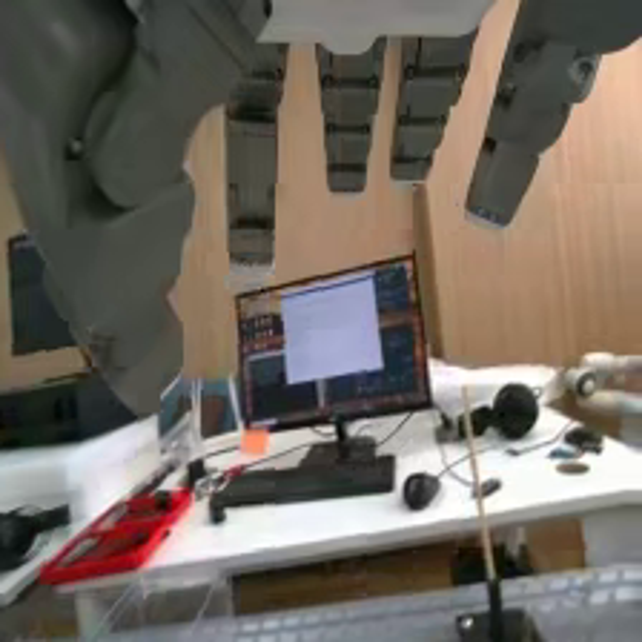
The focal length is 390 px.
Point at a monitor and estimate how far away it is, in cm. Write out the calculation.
Pixel: (339, 348)
Edges: (241, 370), (422, 340)
Span in the image = sqrt((422 - 241)**2 + (370 - 340)**2) = 183 px
Actual span ~ 52.3 cm
Distance from the camera = focal length * actual span / span in the image = 390 * 52.3 / 183 = 111.5 cm
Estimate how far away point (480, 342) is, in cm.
248.5
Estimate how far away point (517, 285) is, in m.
2.485
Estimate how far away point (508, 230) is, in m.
2.488
